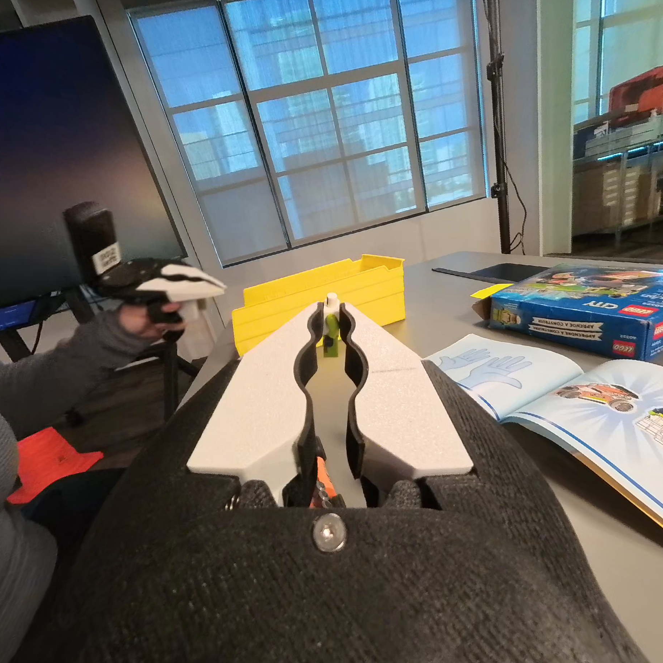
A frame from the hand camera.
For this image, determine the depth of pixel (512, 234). 331.1 centimetres
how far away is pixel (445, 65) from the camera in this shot 282.8 centimetres
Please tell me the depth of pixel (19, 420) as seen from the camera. 40.3 centimetres
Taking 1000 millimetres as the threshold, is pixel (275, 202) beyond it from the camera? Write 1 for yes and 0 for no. 1
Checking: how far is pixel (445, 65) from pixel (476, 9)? 47.0 centimetres
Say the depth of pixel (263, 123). 269.4 centimetres
